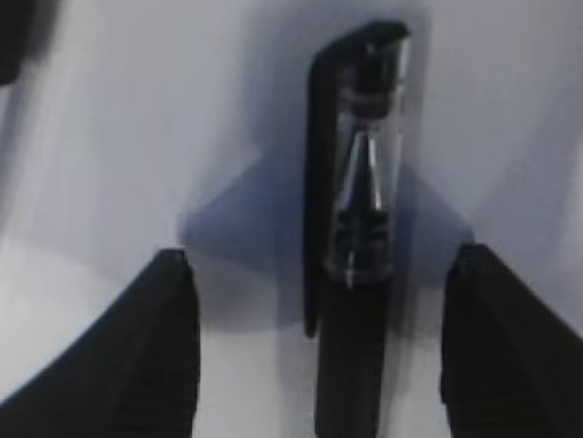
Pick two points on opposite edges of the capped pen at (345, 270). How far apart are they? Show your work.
True size: about 1.3 cm
Edge pixels: (303, 267), (391, 274)
Size in pixels = sqrt((391 - 303)^2 + (274 - 267)^2) = 88 px
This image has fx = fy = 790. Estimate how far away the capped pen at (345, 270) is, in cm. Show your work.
Depth = focal length * true size / size in pixels = 790 * 1.3 / 88 = 11.7 cm
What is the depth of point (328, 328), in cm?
11.6
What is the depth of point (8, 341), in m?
0.131
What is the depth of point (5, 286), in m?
0.127
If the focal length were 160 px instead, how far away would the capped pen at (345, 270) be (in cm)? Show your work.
Depth = focal length * true size / size in pixels = 160 * 1.3 / 88 = 2.4 cm
